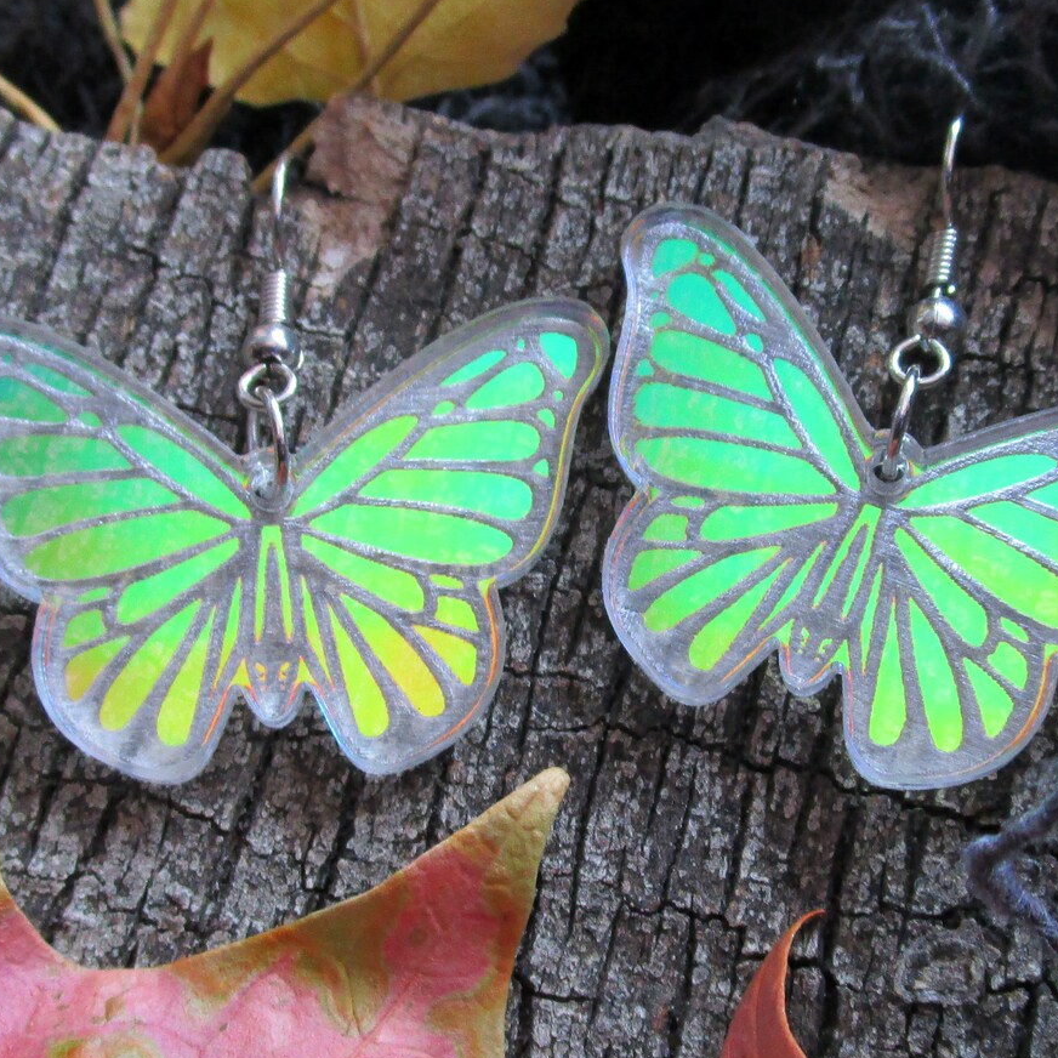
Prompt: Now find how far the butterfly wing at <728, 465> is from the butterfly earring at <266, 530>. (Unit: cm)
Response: 3.1

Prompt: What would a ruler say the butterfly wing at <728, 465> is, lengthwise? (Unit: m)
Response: 0.031

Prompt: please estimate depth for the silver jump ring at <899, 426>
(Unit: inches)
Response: 6.4

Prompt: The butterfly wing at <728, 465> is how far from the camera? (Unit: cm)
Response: 16.3

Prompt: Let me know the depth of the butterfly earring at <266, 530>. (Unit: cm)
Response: 16.4

